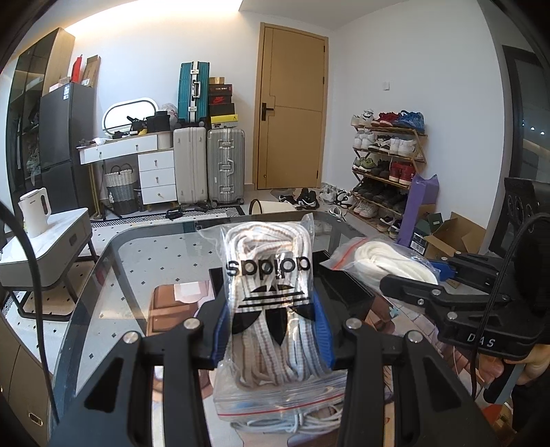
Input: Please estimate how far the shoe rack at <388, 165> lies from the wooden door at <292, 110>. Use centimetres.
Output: Approximately 136.4 centimetres.
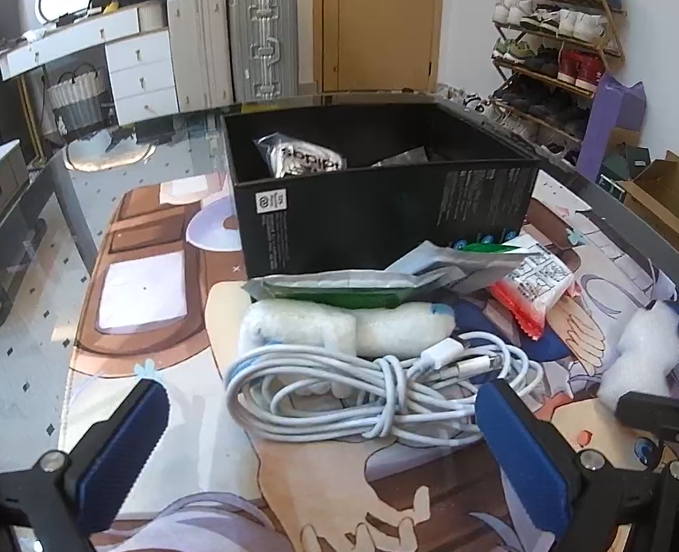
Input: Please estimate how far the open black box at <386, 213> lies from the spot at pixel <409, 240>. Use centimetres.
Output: Approximately 2.5 centimetres.
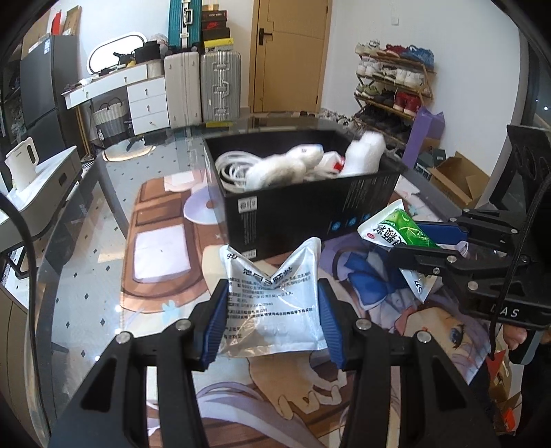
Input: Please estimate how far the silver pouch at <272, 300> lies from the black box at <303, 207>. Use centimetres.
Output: Approximately 7.6 centimetres.
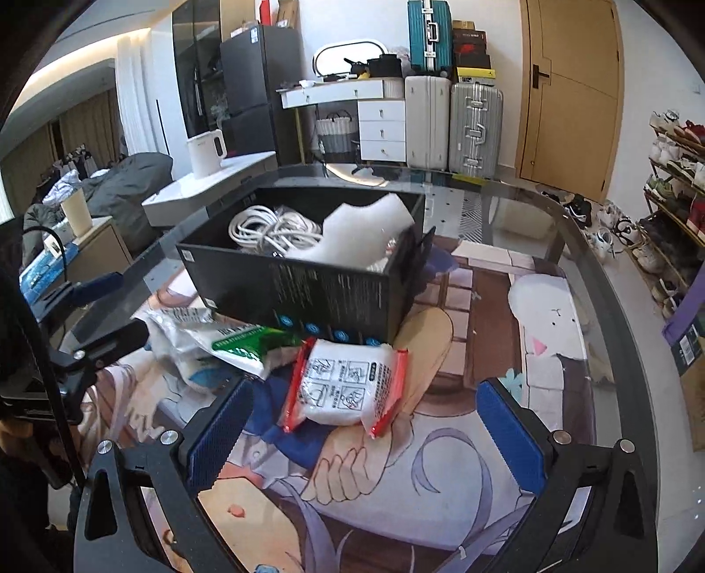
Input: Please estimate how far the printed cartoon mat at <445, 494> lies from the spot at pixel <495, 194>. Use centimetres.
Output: Approximately 50.9 centimetres.
